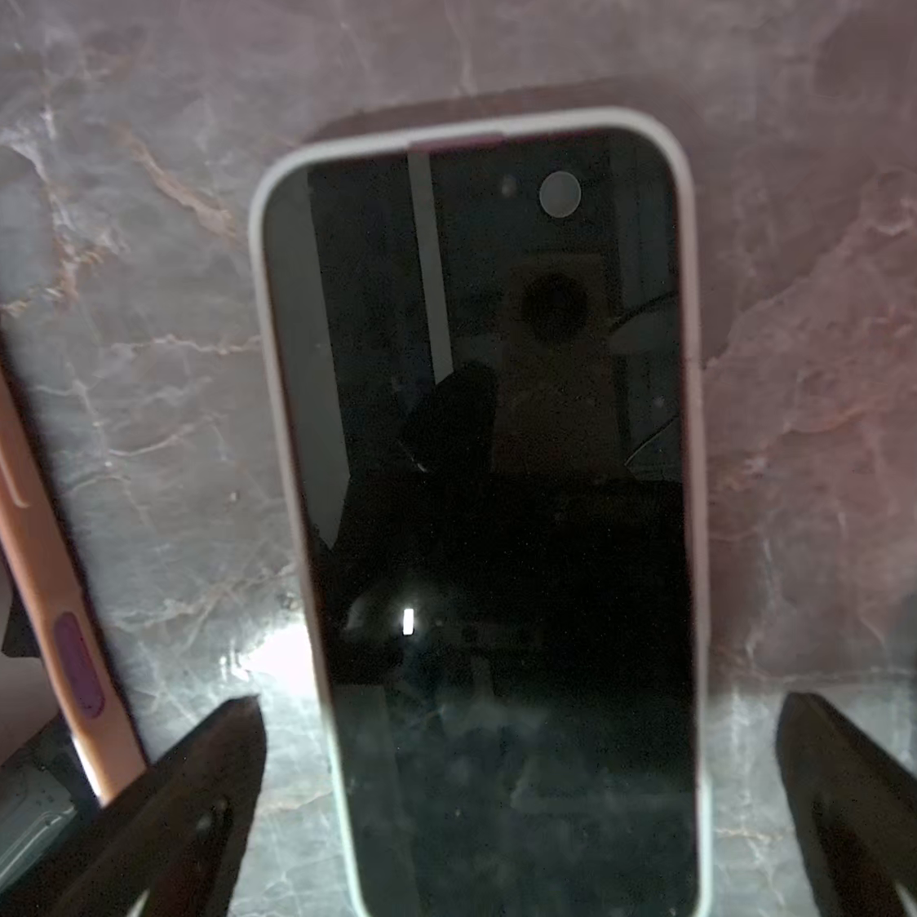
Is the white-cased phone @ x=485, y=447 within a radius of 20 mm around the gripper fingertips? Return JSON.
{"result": false}
